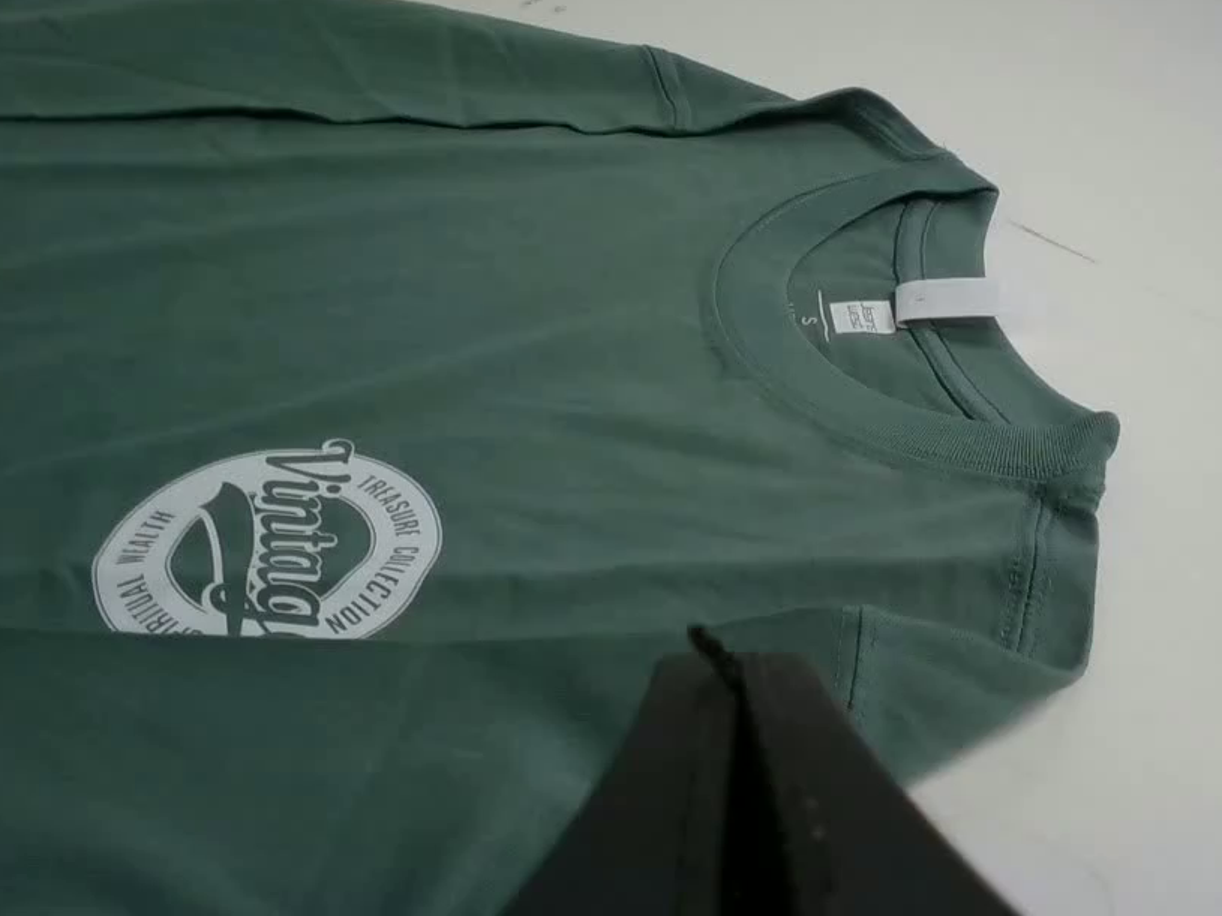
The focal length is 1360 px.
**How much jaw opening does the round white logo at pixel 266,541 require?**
Approximately 7.9 cm

